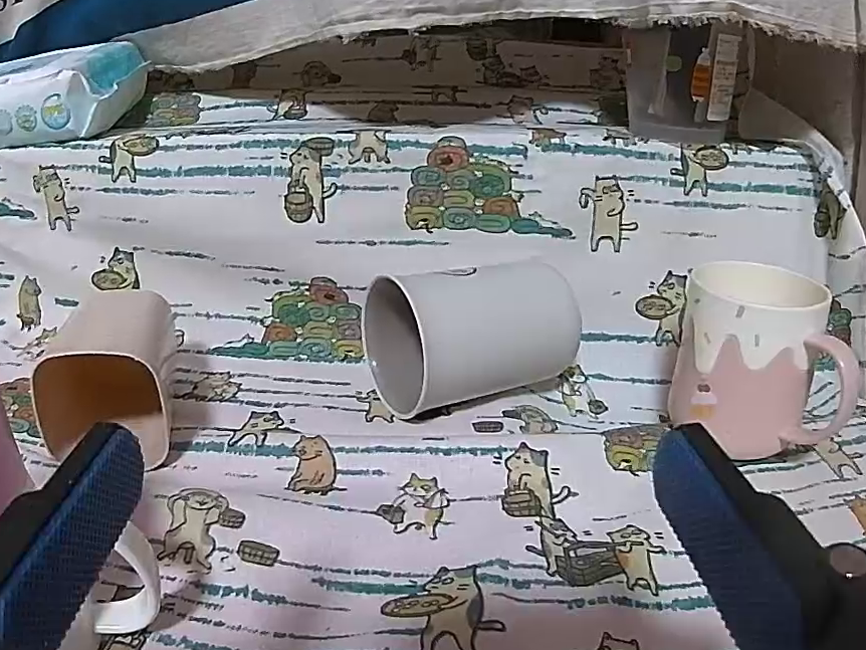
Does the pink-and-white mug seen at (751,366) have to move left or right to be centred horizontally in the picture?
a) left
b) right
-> a)
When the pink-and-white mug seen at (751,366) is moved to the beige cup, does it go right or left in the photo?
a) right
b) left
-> b)
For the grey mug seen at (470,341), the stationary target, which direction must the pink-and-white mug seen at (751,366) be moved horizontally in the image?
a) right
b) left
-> b)
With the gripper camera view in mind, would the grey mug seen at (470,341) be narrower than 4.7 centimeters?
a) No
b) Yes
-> a)
